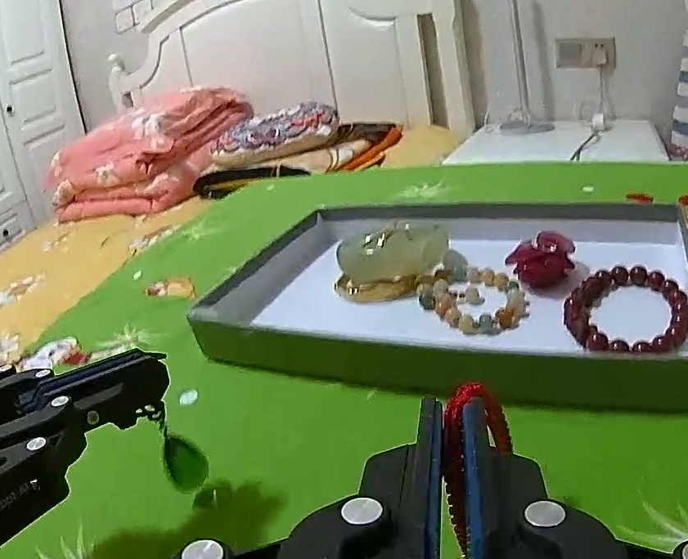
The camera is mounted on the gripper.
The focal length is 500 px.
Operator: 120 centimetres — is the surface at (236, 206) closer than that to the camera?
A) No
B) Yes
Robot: B
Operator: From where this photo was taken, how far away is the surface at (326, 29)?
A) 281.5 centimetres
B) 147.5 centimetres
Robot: B
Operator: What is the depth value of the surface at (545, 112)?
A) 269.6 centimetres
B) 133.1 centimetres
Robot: B
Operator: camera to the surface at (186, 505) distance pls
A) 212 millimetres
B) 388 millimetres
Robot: A
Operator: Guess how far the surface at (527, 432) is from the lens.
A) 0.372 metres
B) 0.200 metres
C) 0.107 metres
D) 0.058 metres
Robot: B
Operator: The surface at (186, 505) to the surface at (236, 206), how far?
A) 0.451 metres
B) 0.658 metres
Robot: A
